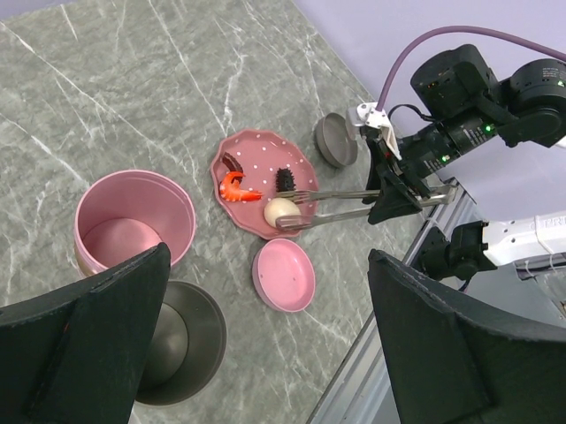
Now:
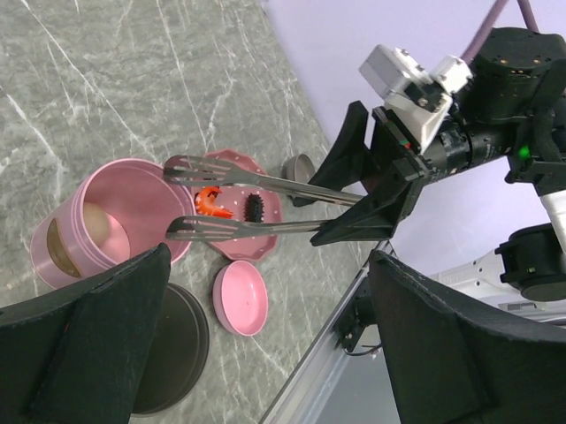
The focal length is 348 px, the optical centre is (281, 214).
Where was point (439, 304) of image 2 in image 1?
on the gripper
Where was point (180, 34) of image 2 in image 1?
[179, 26]
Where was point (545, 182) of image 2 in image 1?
moved
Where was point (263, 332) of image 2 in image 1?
[317, 304]
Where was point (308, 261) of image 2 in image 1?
[358, 224]
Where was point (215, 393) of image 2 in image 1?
[273, 369]
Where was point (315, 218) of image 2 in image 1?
[360, 179]
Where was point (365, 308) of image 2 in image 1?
[433, 262]
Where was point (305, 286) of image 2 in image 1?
[359, 250]
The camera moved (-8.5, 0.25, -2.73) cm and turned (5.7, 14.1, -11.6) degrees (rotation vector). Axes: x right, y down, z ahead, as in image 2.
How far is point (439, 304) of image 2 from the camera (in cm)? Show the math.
Match in image 1: it moves with the camera, so can't triangulate
Depth by eye ~ 8.6 cm
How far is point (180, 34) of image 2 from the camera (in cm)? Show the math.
Match in image 1: (179, 26)
Lens distortion: small
Corrected for the turn = (179, 26) rotated by (-5.7, -14.1, 11.6) degrees = (126, 28)
Shift in x = 126 - 180 = -54 px
Pixels from centre = 126 - 281 = -155 px
Depth = (focal length * move right - pixels from centre * move ahead) / shift = (348 * (-8.5) - (-155) * (-2.73)) / (-54) = (-2958 - 423.15) / (-54) = -3381.15 / (-54) = 62.6 cm
